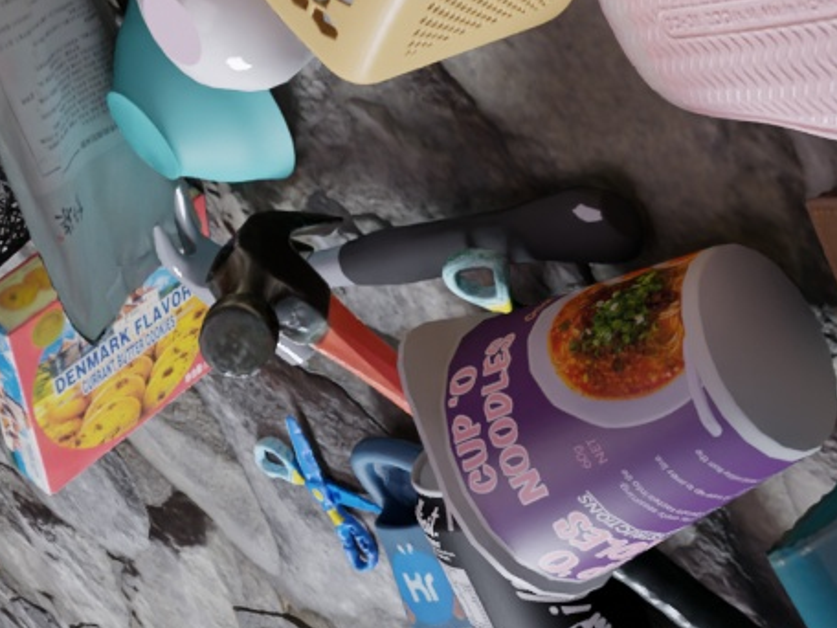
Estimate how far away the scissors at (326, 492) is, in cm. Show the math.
Edges: (260, 439), (375, 567)
Real size parallel to the image plane ≈ 10.7 cm
Size in pixels = √((375 - 260)² + (567 - 439)²) = 172 px
Focal length ≈ 1680 px
Depth = focal length × real size / size in pixels = 1680 × 10.7 / 172 = 104.5 cm
